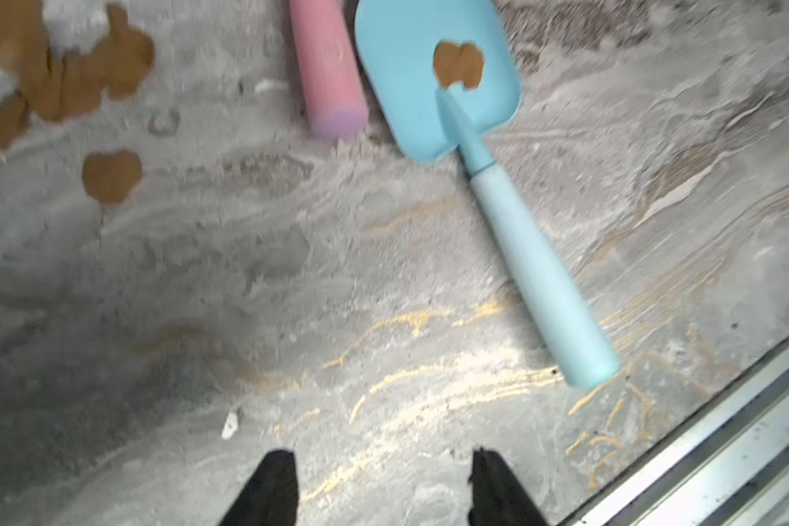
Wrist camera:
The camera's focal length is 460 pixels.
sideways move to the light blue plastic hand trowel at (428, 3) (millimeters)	19 right
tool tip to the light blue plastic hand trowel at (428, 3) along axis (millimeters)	185
